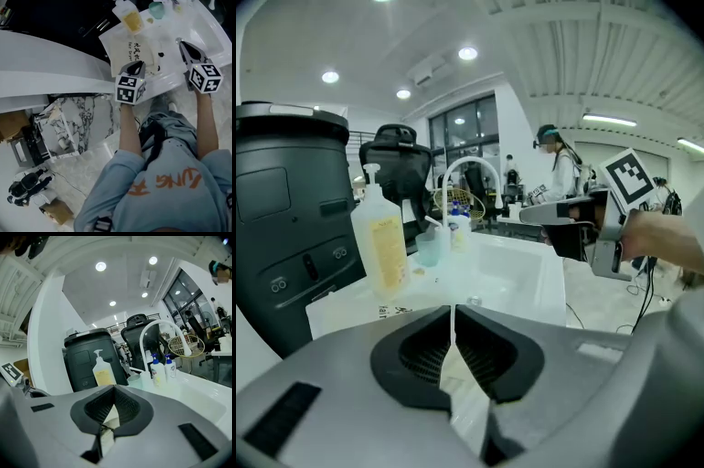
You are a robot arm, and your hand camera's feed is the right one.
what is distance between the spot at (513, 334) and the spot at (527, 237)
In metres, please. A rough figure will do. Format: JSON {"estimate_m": 1.1}
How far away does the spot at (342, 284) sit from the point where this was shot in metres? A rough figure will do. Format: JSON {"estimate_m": 0.4}
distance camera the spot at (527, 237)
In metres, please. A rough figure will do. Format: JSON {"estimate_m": 1.1}
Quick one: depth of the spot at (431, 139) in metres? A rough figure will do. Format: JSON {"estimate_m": 5.5}
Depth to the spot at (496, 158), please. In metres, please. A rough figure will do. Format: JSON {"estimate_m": 4.5}
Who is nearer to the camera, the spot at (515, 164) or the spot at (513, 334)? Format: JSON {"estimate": "spot at (513, 334)"}
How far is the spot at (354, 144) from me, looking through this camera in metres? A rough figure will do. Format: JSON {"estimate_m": 3.4}
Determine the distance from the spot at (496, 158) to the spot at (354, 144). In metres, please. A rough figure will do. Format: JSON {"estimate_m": 5.1}
